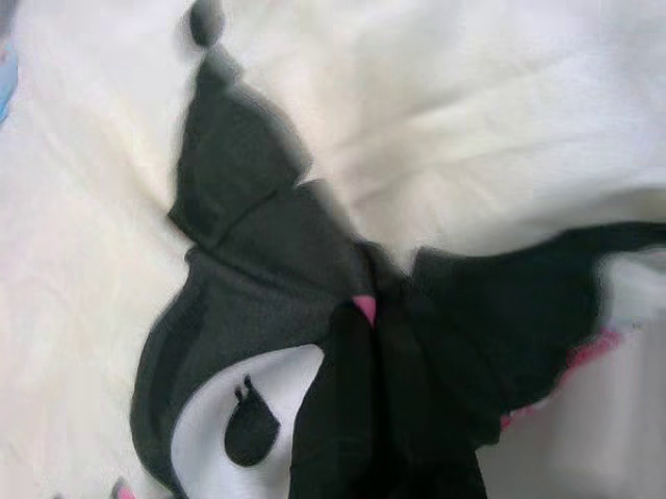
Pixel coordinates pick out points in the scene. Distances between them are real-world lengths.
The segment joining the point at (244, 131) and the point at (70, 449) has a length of 12.4 centimeters.
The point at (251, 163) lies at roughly 12.1 centimeters from the camera.
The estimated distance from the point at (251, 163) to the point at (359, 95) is 3.6 centimeters.
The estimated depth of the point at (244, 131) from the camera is 12.1 centimeters.
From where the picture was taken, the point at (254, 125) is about 11.9 centimeters away.
